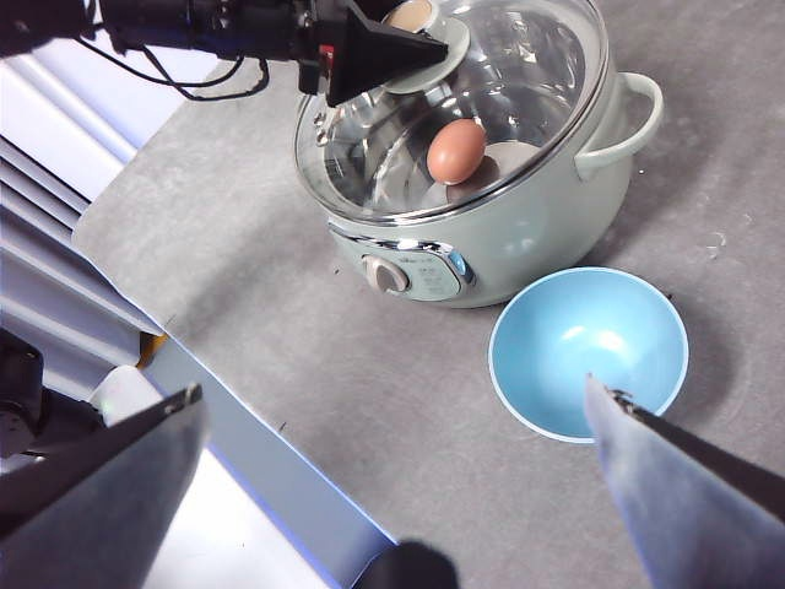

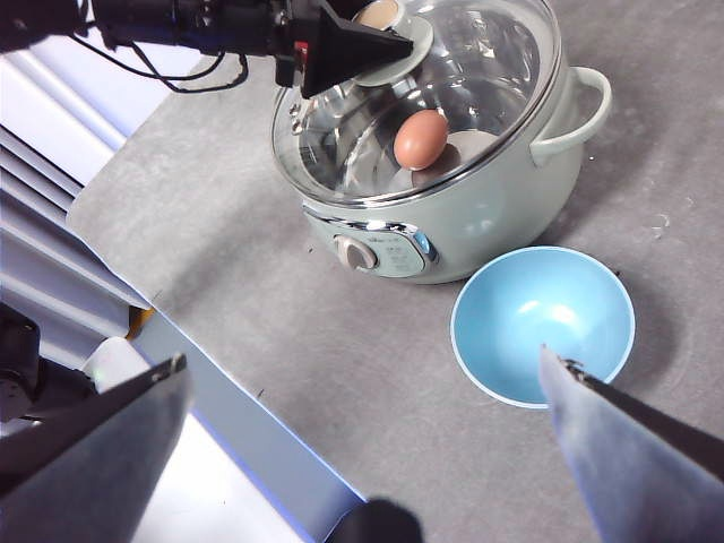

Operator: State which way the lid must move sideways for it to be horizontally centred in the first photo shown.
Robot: left
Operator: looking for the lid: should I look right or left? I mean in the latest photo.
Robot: right
